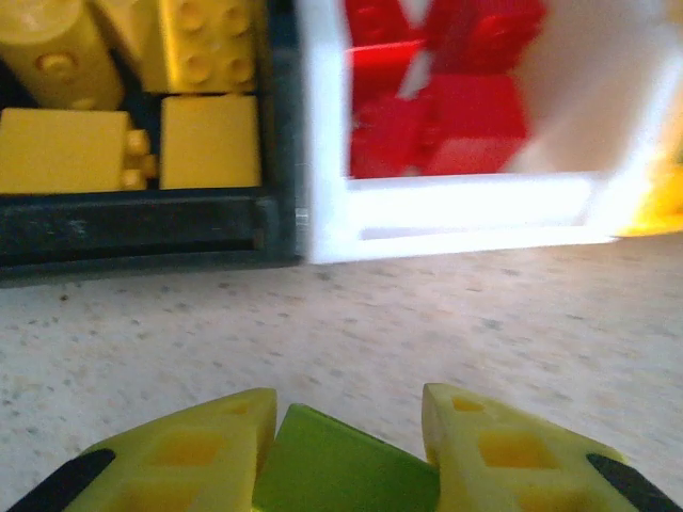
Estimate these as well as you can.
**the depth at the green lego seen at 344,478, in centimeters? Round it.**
8 centimeters or so.

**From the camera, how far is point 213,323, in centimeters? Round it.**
Depth: 16 centimeters.

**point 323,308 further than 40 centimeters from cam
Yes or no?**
No

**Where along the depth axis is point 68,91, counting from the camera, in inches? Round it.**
It's 6 inches away.

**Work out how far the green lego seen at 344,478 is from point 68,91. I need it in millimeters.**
Looks like 163 millimeters.

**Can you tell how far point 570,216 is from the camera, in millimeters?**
It's roughly 152 millimeters from the lens.

